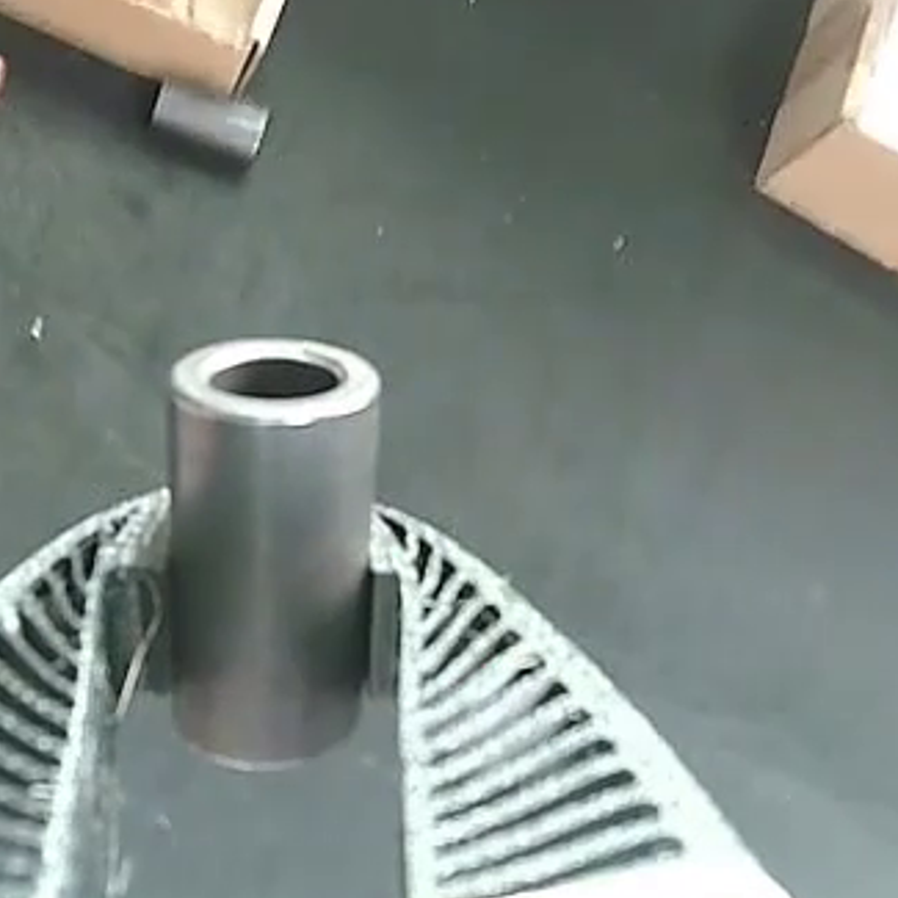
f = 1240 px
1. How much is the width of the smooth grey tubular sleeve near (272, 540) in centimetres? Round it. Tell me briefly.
The smooth grey tubular sleeve near (272, 540) has a width of 2 cm.
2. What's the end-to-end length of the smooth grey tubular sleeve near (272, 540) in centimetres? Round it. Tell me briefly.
The longest measurement of the smooth grey tubular sleeve near (272, 540) is around 4 cm.
